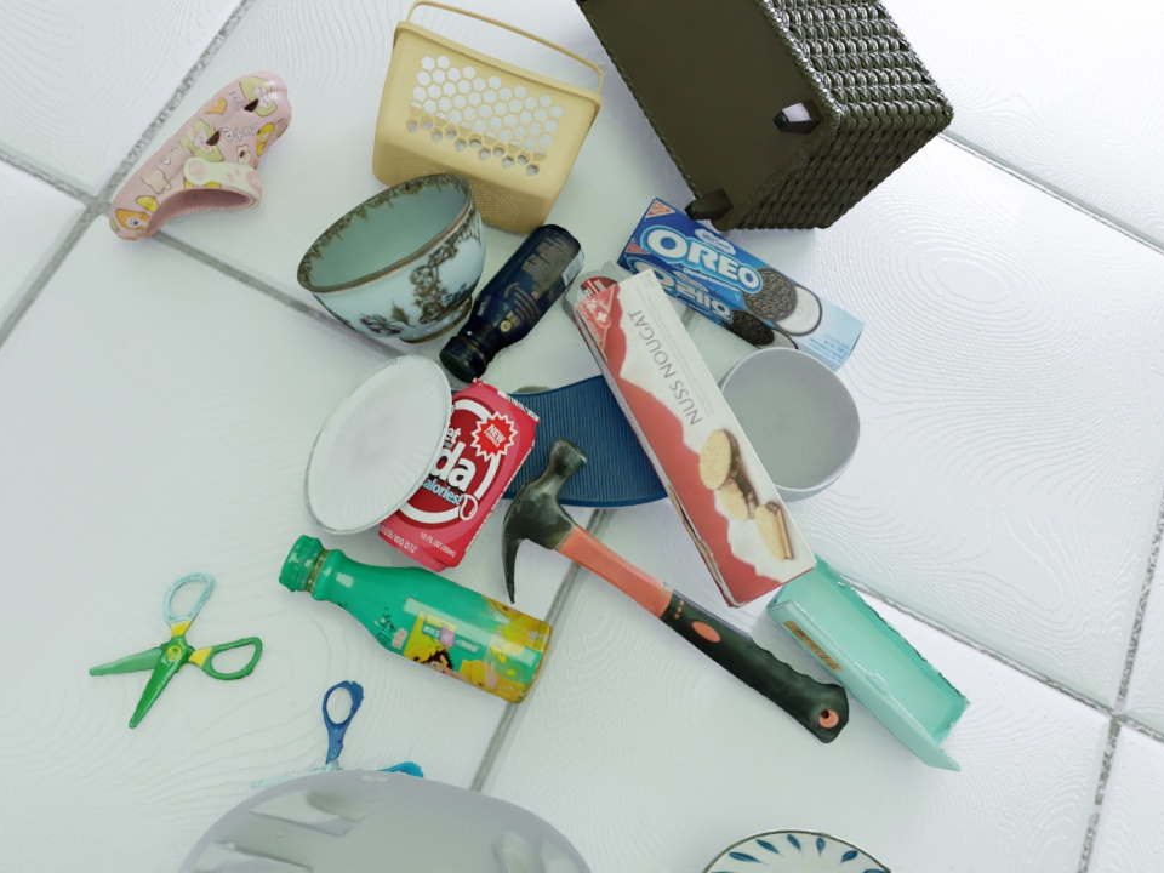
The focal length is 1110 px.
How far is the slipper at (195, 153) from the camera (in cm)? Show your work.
Opposite edges: (121, 239), (283, 80)
True span parallel to the image plane ≈ 19.1 cm
Apparent span = √((283 - 121)² + (239 - 80)²) = 227 px
Depth = focal length × true span / apparent span = 1110 × 19.1 / 227 = 93.4 cm
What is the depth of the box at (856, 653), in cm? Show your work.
Opposite edges: (777, 592), (959, 767)
True span parallel to the image plane ≈ 20.9 cm
Apparent span = √((959 - 777)² + (767 - 592)²) = 252 px
Depth = focal length × true span / apparent span = 1110 × 20.9 / 252 = 92.1 cm
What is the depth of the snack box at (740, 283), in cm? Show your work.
Opposite edges: (634, 229), (848, 358)
True span parallel to the image plane ≈ 23.0 cm
Apparent span = √((848 - 634)² + (358 - 229)²) = 250 px
Depth = focal length × true span / apparent span = 1110 × 23.0 / 250 = 102.1 cm
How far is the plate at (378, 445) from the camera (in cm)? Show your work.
Opposite edges: (442, 369), (316, 523)
True span parallel to the image plane ≈ 15.6 cm
Apparent span = √((442 - 316)² + (523 - 369)²) = 199 px
Depth = focal length × true span / apparent span = 1110 × 15.6 / 199 = 87.0 cm
